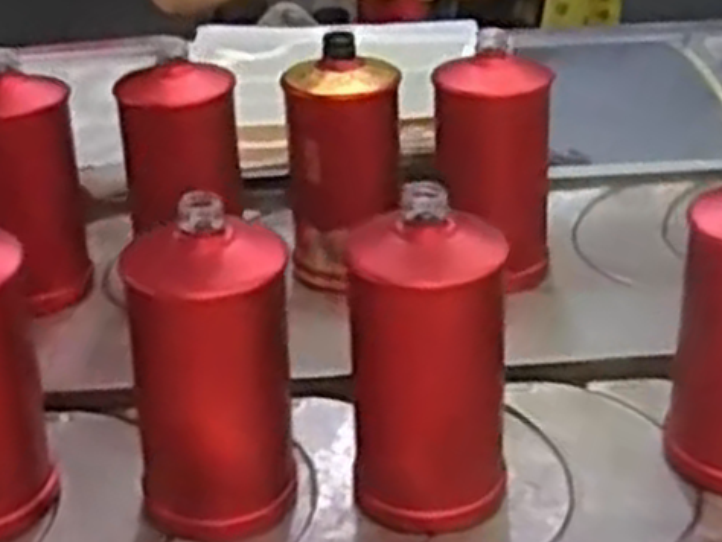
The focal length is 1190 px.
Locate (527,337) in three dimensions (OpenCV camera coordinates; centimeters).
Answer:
(12.4, 4.8, 89.2)

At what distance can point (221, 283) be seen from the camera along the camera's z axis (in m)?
0.628

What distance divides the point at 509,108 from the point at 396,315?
261 millimetres

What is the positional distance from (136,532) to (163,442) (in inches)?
2.44

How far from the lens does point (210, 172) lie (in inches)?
35.19

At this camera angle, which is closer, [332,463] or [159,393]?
[159,393]

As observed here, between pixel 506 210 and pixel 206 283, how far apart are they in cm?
33.1

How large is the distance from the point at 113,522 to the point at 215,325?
0.155m

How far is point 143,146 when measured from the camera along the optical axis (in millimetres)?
882

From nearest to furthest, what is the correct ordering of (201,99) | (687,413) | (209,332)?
(209,332) → (687,413) → (201,99)

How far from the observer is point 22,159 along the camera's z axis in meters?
0.876

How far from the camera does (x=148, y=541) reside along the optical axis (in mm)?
698

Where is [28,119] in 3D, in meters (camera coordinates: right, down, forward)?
(-0.241, -0.110, 0.865)

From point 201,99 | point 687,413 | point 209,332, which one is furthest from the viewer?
point 201,99

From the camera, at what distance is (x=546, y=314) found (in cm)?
89.4

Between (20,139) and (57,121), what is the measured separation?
0.030m

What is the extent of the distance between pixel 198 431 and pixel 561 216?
0.462m

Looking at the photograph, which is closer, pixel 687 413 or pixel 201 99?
pixel 687 413

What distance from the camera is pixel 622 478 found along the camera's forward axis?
0.724 meters

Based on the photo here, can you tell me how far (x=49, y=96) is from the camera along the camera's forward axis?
0.874 m

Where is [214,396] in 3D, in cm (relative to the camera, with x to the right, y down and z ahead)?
(-8.0, 6.7, 65.9)

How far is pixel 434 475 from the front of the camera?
68.2 cm
